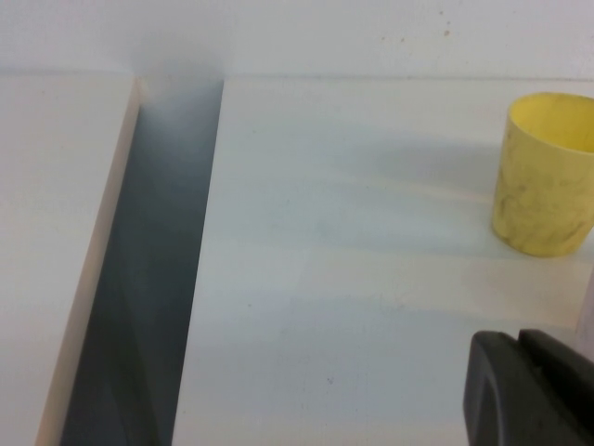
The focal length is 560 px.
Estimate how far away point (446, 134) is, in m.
0.497
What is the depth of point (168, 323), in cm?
84.0
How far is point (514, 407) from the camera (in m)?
0.081
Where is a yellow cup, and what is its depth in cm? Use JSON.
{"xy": [546, 175], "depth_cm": 32.5}
